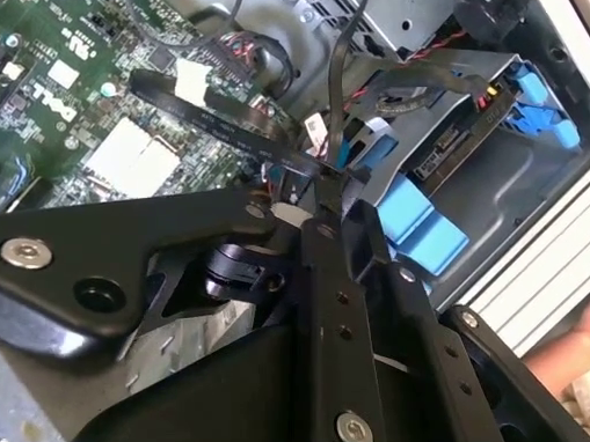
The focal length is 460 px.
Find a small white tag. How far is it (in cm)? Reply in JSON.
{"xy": [192, 73], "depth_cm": 20.4}
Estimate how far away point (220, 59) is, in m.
0.29
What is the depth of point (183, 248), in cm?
9.0
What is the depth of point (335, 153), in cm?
22.4
